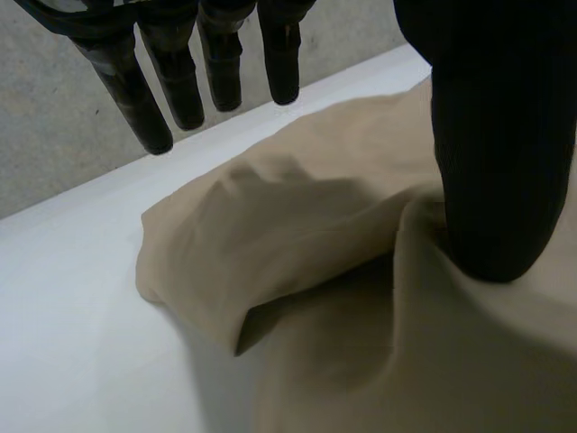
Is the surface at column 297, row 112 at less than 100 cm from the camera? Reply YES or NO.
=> YES
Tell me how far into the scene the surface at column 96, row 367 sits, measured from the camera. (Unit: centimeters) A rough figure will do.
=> 19
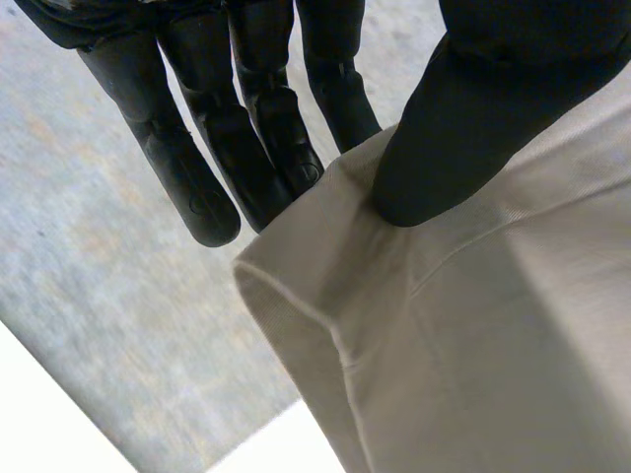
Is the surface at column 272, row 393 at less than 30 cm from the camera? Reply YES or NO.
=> NO
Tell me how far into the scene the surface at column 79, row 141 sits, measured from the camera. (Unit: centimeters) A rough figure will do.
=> 59
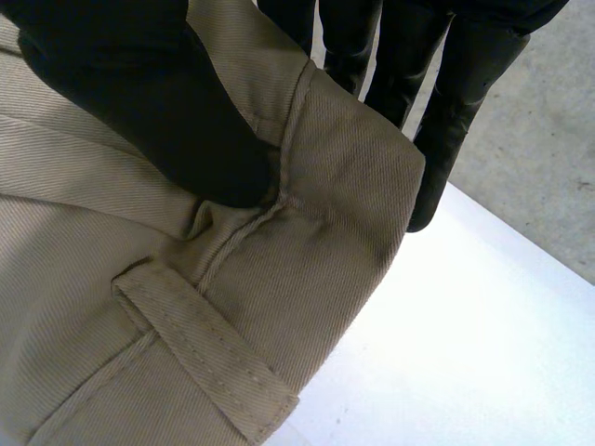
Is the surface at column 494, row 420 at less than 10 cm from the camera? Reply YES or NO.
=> NO
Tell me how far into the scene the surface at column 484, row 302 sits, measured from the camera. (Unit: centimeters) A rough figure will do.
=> 30
